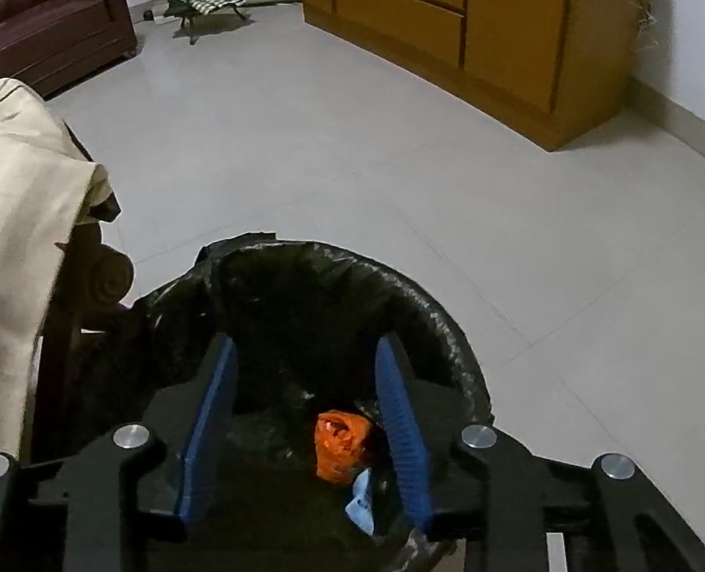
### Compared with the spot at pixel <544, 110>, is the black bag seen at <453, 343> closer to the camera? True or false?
true

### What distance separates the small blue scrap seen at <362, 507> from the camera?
28.6 cm

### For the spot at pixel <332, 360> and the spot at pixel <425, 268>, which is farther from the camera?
the spot at pixel <425, 268>

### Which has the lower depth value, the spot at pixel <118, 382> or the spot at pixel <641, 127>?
the spot at pixel <118, 382>

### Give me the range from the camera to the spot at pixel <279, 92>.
144.5 cm

